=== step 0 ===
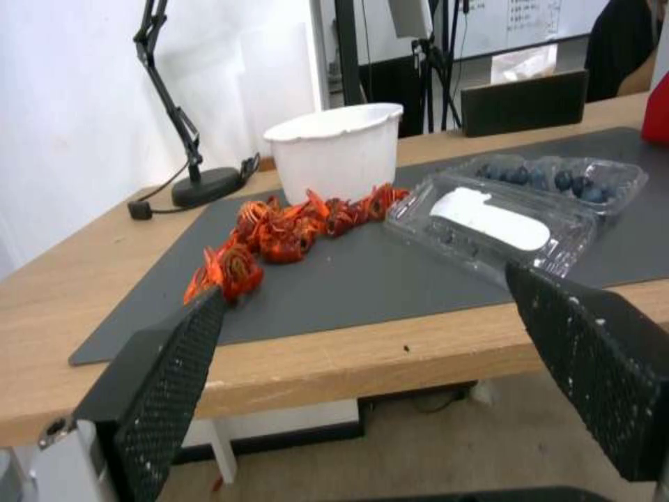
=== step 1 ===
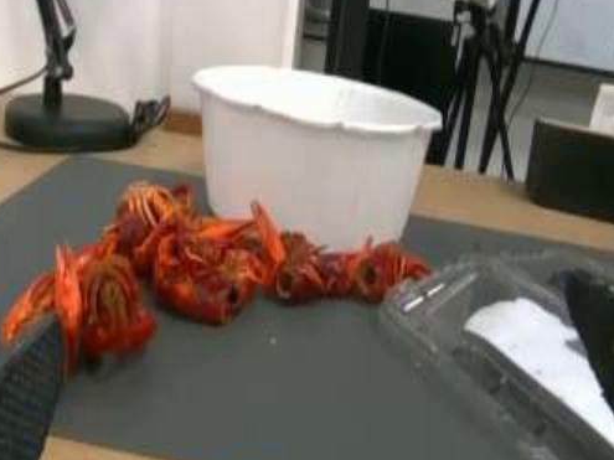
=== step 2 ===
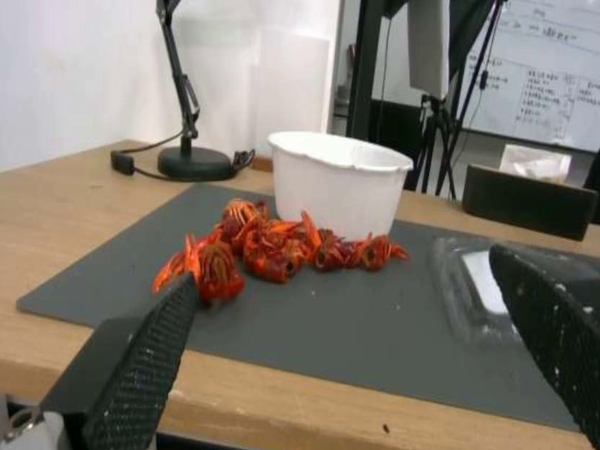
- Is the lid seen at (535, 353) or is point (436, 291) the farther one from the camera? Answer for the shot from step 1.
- Point (436, 291).
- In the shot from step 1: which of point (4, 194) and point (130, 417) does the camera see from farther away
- Point (4, 194).
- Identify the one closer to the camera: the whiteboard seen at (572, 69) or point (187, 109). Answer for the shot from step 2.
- Point (187, 109).
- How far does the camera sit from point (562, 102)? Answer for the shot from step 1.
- 2691 mm.
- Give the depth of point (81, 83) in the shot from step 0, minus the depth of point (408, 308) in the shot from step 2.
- 431 mm.
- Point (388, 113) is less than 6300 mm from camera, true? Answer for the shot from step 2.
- Yes.
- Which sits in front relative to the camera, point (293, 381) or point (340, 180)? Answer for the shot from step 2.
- Point (293, 381).
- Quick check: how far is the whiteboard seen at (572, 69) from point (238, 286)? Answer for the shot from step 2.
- 2836 mm.
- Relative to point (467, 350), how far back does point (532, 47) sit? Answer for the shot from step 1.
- 2172 mm.
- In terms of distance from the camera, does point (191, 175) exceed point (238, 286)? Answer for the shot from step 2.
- Yes.
